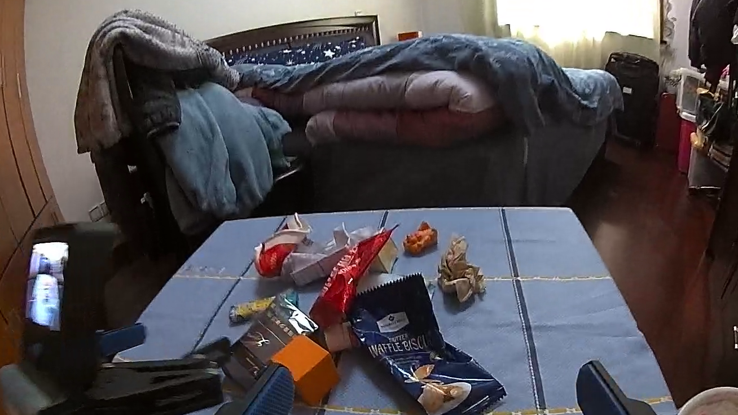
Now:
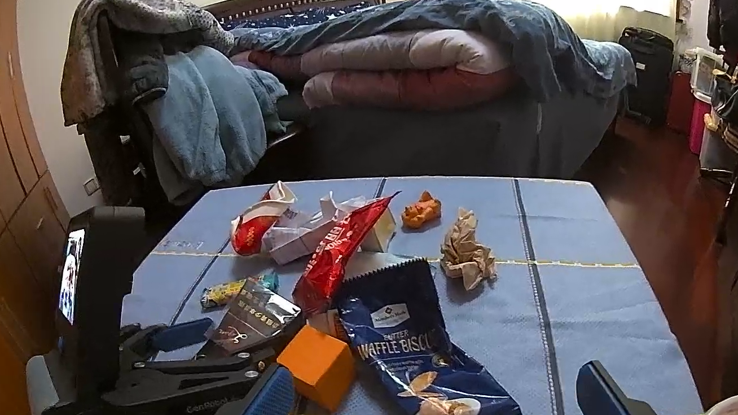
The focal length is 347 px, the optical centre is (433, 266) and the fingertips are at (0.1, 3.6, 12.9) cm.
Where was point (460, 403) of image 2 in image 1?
[455, 386]
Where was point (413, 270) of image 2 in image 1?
[410, 284]
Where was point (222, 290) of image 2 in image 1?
[248, 307]
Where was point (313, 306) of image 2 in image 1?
[330, 320]
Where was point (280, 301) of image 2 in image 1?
[300, 316]
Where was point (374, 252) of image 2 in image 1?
[379, 273]
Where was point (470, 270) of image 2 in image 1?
[462, 285]
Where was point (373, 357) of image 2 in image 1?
[382, 355]
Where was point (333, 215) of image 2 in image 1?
[346, 243]
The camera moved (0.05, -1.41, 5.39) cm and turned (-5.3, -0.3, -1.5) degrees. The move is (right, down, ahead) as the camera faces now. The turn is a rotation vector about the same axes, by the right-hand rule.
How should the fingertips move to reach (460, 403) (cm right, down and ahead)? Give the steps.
Match in image 1: (455, 386)
Lens distortion: small
Without the rotation = (455, 386) rotated by (5.3, 0.3, 1.5) degrees = (454, 352)
Disparity in y = 352 - 403 = -51 px
Pixels from centre = 352 - 266 = 86 px
Depth = (focal length * move down - pixels from centre * move ahead) / disparity = (347 * (-1.41) - 86 * 5.39) / (-51) = (-489.27 - 463.54) / (-51) = -952.81 / (-51) = 18.7 cm
Right of the camera ≈ 1.5 cm
Down from the camera ≈ 7.8 cm
Offset = (right, down, depth) - fingertips = (1.5, 7.8, 18.7) - (0.1, 3.6, 12.9) = (1.4, 4.2, 5.8) cm
If I closed now, would that point be between the fingertips? no
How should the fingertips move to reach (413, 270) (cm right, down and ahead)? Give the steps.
Match in image 1: (410, 284)
Lens distortion: too large to triangulate
Depth by eye ≈ 22.1 cm
Right of the camera = (x - centre x) * depth / focal length = (413 - 433) * 22.1 / 347 = -1.3 cm
Down from the camera = (y - centre y) * depth / focal length = (270 - 266) * 22.1 / 347 = 0.3 cm
Offset = (right, down, depth) - fingertips = (-1.3, 0.3, 22.1) - (0.1, 3.6, 12.9) = (-1.4, -3.3, 9.2) cm
If I closed now, would that point be between the fingertips? no
